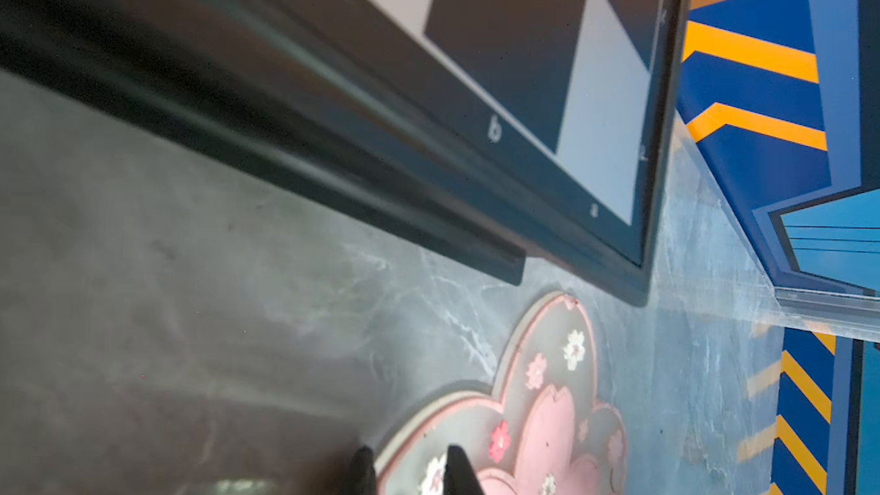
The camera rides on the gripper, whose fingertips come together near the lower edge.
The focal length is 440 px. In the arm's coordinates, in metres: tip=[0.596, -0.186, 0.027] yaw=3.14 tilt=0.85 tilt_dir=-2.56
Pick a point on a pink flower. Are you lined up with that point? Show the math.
Pink flower: pixel (500, 440)
Where the gripper would land, going straight down: (378, 458)
Gap right in the picture: about 0.046 m
Gap up in the picture: about -0.012 m (measured in the arm's xy plane; from this camera angle, the point appears above the landing spot)
Picture right, in the arm's axes = (cos(yaw), sin(yaw)) = (cos(3.14), sin(3.14)) = (-1.000, 0.002)
Picture up, in the arm's axes = (-sin(yaw), cos(yaw)) = (-0.002, -1.000)
Move = gap right * picture right + gap up * picture up = 0.046 * (-1.000, 0.002) + (-0.012) * (-0.002, -1.000) = (-0.046, 0.012) m
Goal = tip + move = (0.596, -0.186) + (-0.046, 0.012) = (0.550, -0.174) m
Length of the move = sqrt((-0.046)^2 + 0.012^2) = 0.048 m
Lined up (within 0.02 m)? 0.048 >= 0.02, so no
